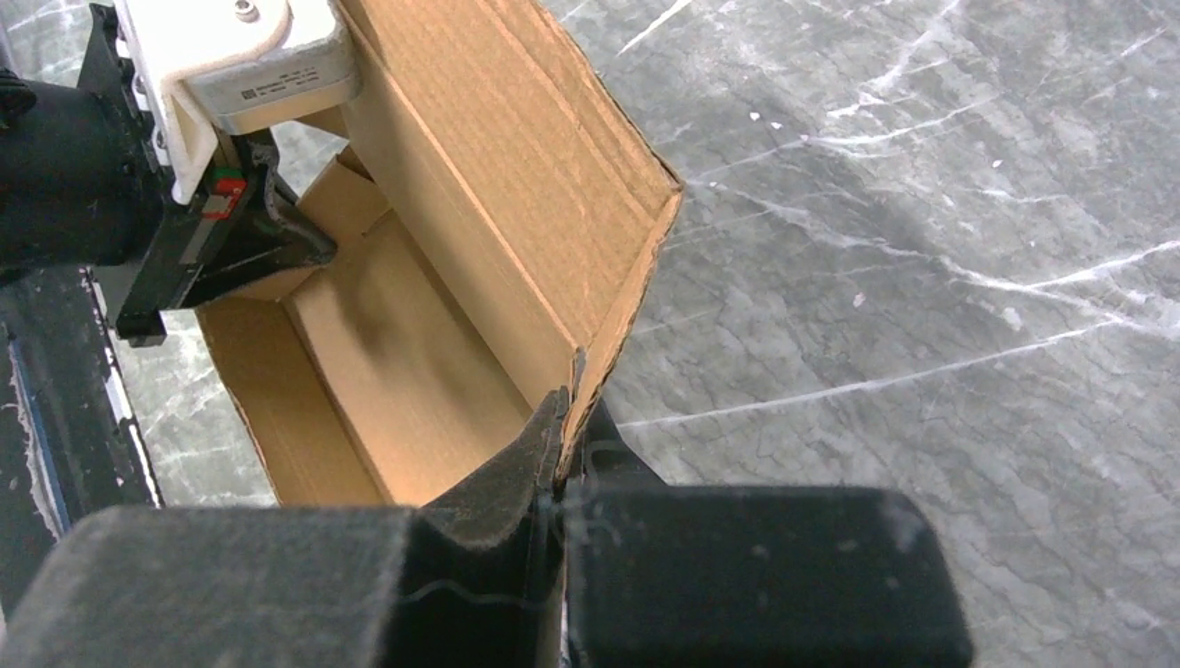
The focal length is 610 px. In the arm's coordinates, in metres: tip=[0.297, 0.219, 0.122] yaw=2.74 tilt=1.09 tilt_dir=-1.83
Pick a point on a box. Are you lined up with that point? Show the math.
Box: at (493, 201)
Going straight down, the gripper lands at: (662, 426)
Error right in the image ≈ -0.015 m
Error up in the image ≈ 0.048 m
Image right, in the arm's axes = (cos(yaw), sin(yaw)) = (cos(2.74), sin(2.74)) = (-0.920, 0.391)
Image up, in the arm's axes = (-sin(yaw), cos(yaw)) = (-0.391, -0.920)
Move = error right × image right + error up × image up = -0.015 × (-0.920, 0.391) + 0.048 × (-0.391, -0.920) = (-0.005, -0.050) m
New position = tip + move = (0.297, 0.219) + (-0.005, -0.050) = (0.292, 0.169) m
Distance to move = √((-0.005)² + (-0.050)²) = 0.050 m
Lined up (within 0.02 m)? 0.050 ≥ 0.02, so no
